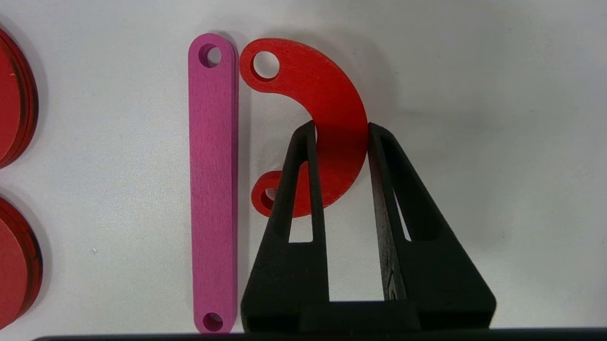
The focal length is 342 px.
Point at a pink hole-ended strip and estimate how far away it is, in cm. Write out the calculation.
Position in the image: (212, 182)
Opposite edges: (190, 182), (237, 182)
Size in the image = 237 - 190 = 47 px
Actual size ~ 2.0 cm
Depth = focal length * actual size / size in the image = 342 * 2.0 / 47 = 14.6 cm
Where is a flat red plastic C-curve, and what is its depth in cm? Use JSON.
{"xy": [321, 120], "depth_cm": 12.2}
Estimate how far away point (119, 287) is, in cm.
15.7
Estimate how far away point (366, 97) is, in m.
0.135
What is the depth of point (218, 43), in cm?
13.1
